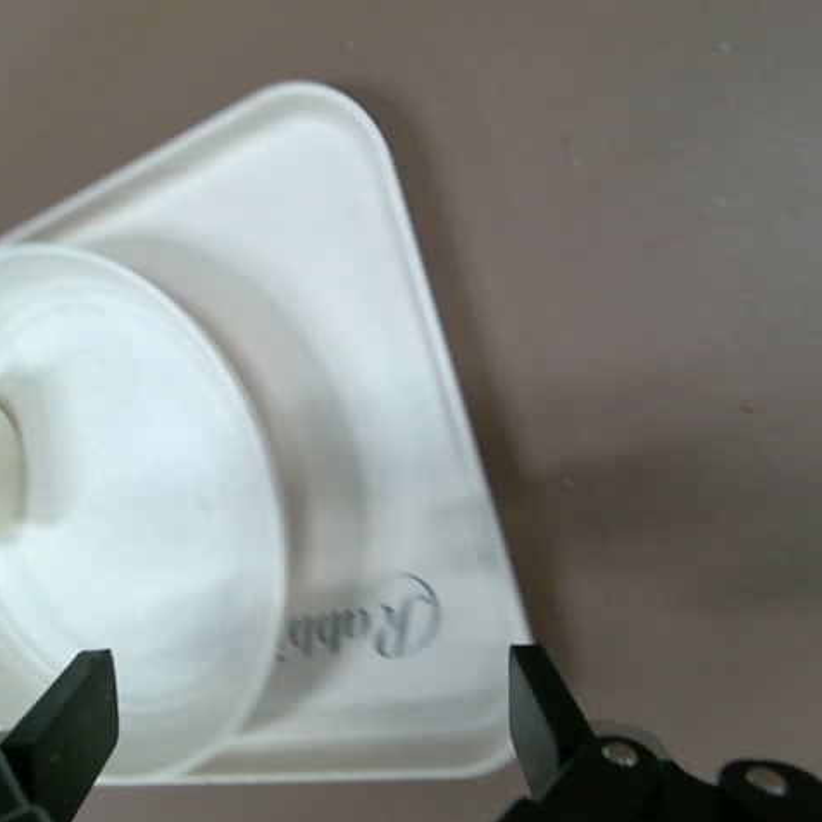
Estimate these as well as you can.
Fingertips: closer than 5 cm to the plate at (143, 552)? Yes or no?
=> No.
